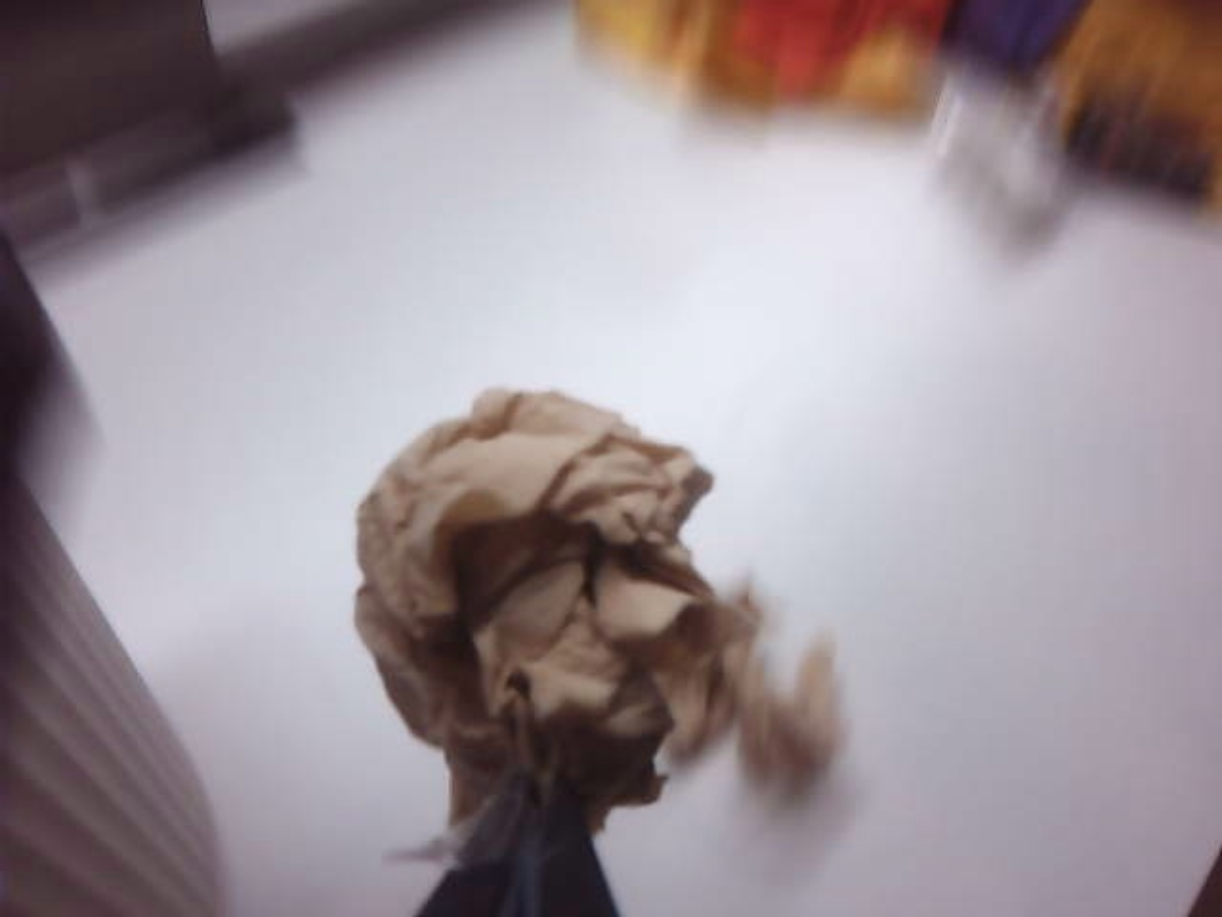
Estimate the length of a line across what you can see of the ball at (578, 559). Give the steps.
Actual span ≈ 5.2 cm
Edges: (549, 391), (622, 805)
Span in pixels = √((622 − 549)² + (805 − 391)²) = 420 px
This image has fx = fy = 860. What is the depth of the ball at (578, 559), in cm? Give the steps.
Depth = focal length × actual span / span in pixels = 860 × 5.2 / 420 = 10.6 cm
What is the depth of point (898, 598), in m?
0.384
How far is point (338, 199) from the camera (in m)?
0.498
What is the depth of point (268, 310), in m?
0.446
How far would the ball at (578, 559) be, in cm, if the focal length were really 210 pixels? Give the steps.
Depth = focal length × actual span / span in pixels = 210 × 5.2 / 420 = 2.6 cm
